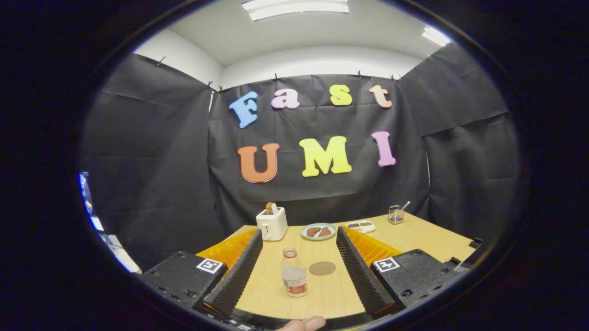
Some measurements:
> Could you estimate how far the toaster at 272,222 is from the camera? Answer in a sentence.
Its depth is about 70.6 cm.
> Depth estimate for the bottle at 293,272, please. Tell me briefly.
26.6 cm.
> So is the spot at 261,125 further from the camera than 300 cm, would you say?
No.
> At what distance from the camera does the plate at 319,231 appear? Tell me briefly.
Somewhere near 75.0 cm.
> what is distance of the spot at 193,248 to the camera
Tell me briefly.
Somewhere near 73.5 cm.
> Say whether the spot at 332,92 is located less than 50 cm from the camera that shot this.
No.
